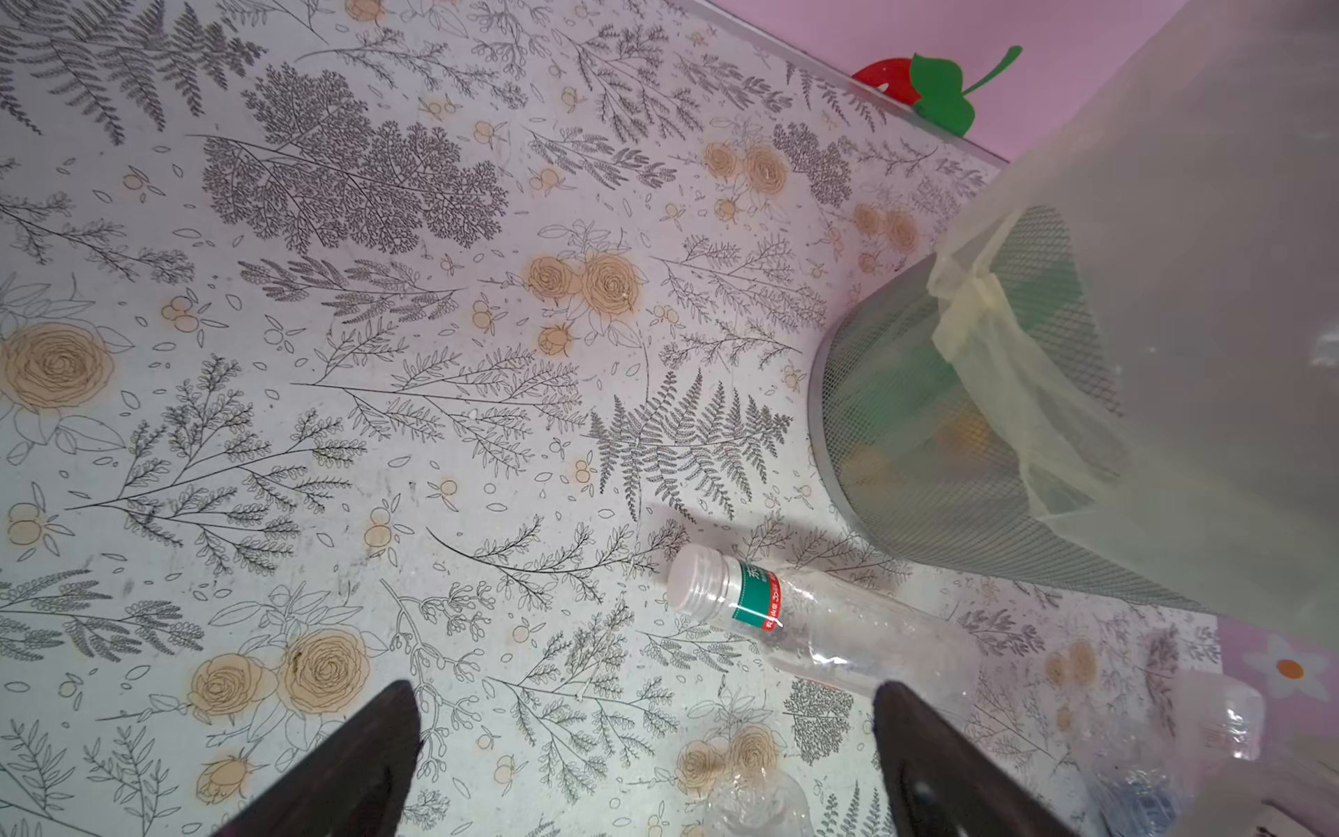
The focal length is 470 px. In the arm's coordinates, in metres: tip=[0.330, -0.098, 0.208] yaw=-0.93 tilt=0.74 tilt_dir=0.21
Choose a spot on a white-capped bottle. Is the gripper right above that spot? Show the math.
White-capped bottle: at (839, 635)
Where the gripper would land: (535, 589)
Error right in the image ≈ 0.165 m
Error up in the image ≈ -0.025 m
Image right, in the arm's axes = (cos(yaw), sin(yaw)) = (cos(-0.93), sin(-0.93)) = (0.598, -0.802)
Image up, in the arm's axes = (-sin(yaw), cos(yaw)) = (0.802, 0.598)
Move = error right * image right + error up * image up = 0.165 * (0.598, -0.802) + (-0.025) * (0.802, 0.598) = (0.079, -0.147) m
New position = tip + move = (0.330, -0.098) + (0.079, -0.147) = (0.409, -0.245) m
Length of the move = sqrt(0.079^2 + (-0.147)^2) = 0.167 m
Lined up (within 0.02 m)? 0.167 >= 0.02, so no
